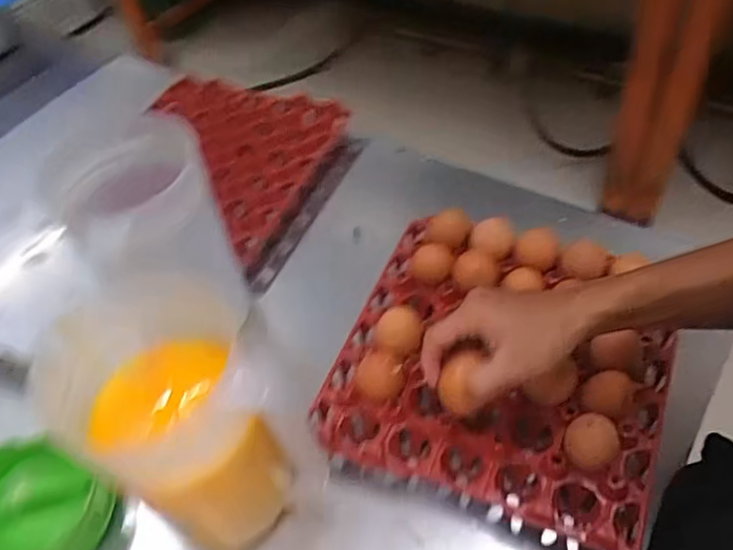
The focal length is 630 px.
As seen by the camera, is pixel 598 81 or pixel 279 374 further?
pixel 598 81

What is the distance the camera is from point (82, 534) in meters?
0.53

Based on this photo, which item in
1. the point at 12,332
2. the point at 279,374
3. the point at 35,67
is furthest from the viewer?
the point at 35,67

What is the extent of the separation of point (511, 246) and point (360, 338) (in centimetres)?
18.0

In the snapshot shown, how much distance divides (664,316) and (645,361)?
0.405 feet

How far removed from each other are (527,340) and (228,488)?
243mm

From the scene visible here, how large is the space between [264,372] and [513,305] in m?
0.27

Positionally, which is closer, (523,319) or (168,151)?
(523,319)

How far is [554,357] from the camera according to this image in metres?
0.44

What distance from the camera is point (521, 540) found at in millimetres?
518

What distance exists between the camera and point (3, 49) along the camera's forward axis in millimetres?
1073

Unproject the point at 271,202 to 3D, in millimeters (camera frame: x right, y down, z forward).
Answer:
(-113, -86, 762)

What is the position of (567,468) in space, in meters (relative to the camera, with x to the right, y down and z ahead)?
(0.163, 0.157, 0.499)

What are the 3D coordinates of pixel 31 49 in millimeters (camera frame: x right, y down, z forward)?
(-602, -403, 1165)

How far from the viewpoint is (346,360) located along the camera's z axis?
1.947 feet

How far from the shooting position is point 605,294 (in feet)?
1.46

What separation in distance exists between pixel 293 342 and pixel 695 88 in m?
1.53

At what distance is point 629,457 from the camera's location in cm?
50.9

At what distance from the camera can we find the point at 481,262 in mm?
620

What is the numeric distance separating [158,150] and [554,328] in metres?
0.37

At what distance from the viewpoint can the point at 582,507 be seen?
20.21 inches

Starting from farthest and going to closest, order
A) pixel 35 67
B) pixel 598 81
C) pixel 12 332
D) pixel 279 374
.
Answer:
pixel 598 81, pixel 35 67, pixel 12 332, pixel 279 374

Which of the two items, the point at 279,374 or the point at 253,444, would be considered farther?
the point at 279,374
